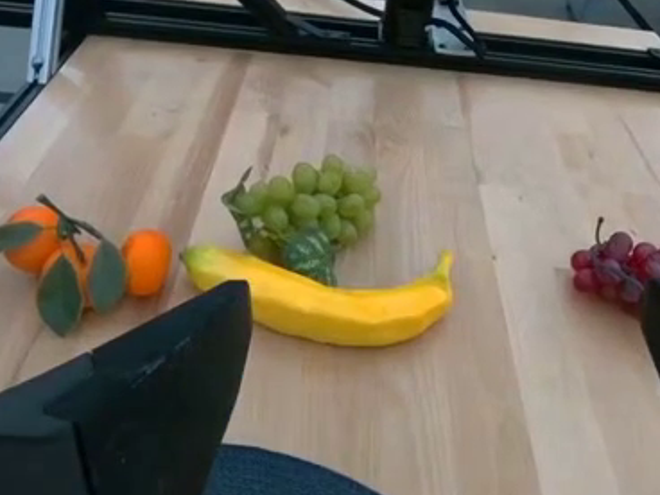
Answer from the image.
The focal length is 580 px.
1. Gripper-to-banana alignment offset, please. Tell me briefly.
Move 52 millimeters left and 139 millimeters down.
2. How far laterally do the gripper fingers have to travel to be aligned with the orange fruit at pixel x=146, y=250? Tell me briefly.
I'd say 169 millimeters left.
